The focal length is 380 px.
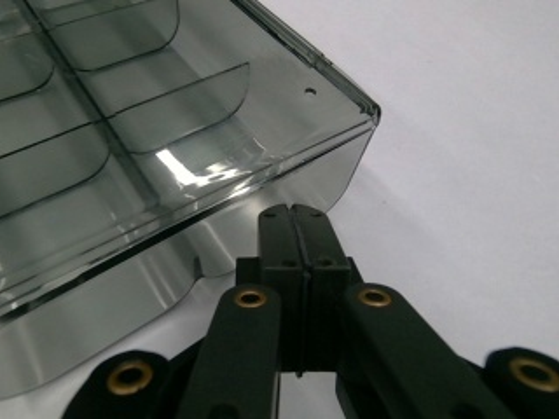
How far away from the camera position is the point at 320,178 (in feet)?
0.351

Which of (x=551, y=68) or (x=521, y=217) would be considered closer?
(x=521, y=217)

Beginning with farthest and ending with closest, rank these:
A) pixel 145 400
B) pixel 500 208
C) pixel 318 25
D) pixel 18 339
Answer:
pixel 318 25, pixel 500 208, pixel 18 339, pixel 145 400

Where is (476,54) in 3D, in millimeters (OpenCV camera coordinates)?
(112, -88, 222)

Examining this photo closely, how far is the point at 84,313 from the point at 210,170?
0.247ft

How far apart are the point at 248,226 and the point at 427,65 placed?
0.169 metres

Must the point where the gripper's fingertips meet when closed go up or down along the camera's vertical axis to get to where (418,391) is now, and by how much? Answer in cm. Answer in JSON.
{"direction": "down", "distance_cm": 1.7}

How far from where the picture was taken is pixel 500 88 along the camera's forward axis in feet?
0.680

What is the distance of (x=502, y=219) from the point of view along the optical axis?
158mm

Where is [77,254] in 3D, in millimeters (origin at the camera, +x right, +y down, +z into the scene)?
(-66, 15, 120)

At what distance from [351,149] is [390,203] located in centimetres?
4.9

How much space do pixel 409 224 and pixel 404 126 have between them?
0.055 m

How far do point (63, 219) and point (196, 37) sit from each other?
0.109 metres

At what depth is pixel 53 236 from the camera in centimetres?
12.3

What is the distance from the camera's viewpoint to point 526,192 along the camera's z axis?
0.168 metres

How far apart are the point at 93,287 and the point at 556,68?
0.264m

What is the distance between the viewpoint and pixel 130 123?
0.157 meters

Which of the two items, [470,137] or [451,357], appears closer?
[451,357]

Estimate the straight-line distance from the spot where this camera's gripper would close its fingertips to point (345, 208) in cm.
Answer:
4.4

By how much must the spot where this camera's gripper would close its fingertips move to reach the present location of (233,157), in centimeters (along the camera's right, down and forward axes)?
(-2.1, -2.7, 3.9)

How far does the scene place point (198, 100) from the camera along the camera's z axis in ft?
0.551

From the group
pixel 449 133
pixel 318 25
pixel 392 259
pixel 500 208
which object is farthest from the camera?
pixel 318 25

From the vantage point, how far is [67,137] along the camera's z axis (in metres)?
0.149

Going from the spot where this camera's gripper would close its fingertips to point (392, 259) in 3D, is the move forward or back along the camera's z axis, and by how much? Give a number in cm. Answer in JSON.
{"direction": "forward", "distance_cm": 2.8}

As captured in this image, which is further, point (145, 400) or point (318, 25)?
point (318, 25)

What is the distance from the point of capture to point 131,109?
0.530 ft

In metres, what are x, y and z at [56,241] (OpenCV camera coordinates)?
(-0.074, 0.011, 0.122)
